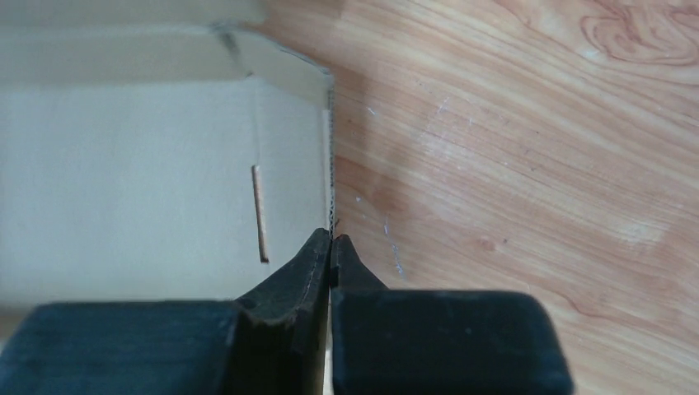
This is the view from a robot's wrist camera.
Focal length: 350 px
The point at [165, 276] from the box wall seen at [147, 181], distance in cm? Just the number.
5.2
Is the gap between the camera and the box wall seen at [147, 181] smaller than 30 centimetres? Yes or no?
Yes.
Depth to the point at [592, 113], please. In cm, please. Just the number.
14.3
